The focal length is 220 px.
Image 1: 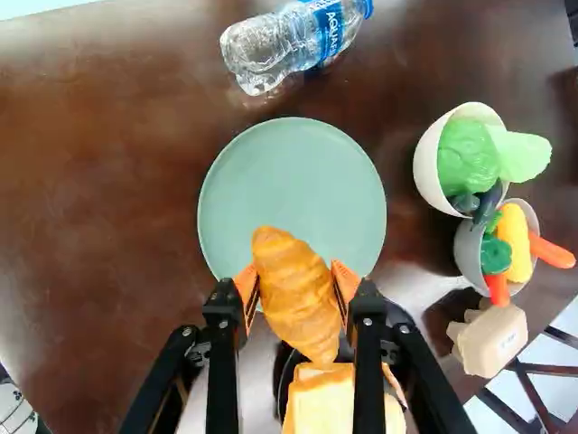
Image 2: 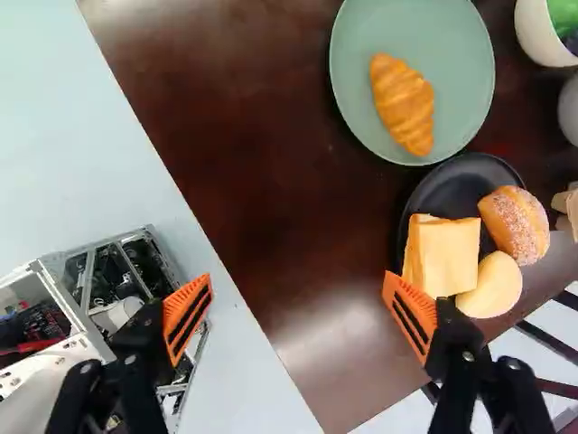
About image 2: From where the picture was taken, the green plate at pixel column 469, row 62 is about 0.30 metres away.
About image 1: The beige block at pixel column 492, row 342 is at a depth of 0.35 metres.
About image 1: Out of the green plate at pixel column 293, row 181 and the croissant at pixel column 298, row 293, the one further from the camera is the green plate.
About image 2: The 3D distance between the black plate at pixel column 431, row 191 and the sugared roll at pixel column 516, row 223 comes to 0.13 metres.
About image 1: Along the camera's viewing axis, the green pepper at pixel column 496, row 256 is 0.33 metres out.
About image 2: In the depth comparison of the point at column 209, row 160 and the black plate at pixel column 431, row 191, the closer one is the point at column 209, row 160.
